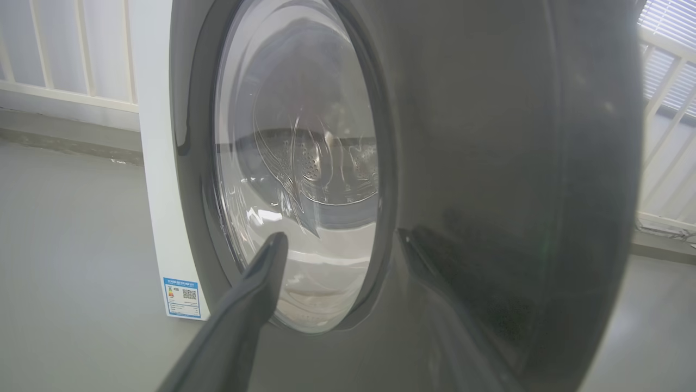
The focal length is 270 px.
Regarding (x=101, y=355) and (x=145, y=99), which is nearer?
(x=145, y=99)

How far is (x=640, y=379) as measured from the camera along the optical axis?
746 mm

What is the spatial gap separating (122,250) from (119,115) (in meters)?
0.98

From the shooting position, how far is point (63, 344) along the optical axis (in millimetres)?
504

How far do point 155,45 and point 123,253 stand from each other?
0.67 m

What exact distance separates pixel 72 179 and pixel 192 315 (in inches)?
37.86

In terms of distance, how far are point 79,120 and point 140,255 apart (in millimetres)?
1133

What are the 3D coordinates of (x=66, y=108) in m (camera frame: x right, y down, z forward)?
(-1.433, -0.503, 1.266)

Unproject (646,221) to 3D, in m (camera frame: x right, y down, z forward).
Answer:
(1.795, 0.084, 1.528)

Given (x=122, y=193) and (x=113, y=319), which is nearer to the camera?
(x=113, y=319)

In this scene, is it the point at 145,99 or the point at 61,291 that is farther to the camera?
the point at 61,291

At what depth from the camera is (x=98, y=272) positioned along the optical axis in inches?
26.76

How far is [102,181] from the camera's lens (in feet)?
3.52

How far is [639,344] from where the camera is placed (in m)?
0.89

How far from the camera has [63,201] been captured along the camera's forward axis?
0.90 m

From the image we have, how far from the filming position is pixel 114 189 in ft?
3.40

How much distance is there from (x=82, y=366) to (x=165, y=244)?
0.29 m

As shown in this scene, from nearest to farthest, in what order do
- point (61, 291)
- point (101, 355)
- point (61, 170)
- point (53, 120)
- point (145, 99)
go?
point (145, 99)
point (101, 355)
point (61, 291)
point (61, 170)
point (53, 120)

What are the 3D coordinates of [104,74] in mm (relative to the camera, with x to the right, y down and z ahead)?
(-1109, -605, 1146)

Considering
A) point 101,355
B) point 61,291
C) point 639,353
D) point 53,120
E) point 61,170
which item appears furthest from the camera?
point 53,120

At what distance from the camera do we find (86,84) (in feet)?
3.81

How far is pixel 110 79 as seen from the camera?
3.816 ft

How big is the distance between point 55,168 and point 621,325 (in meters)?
2.37
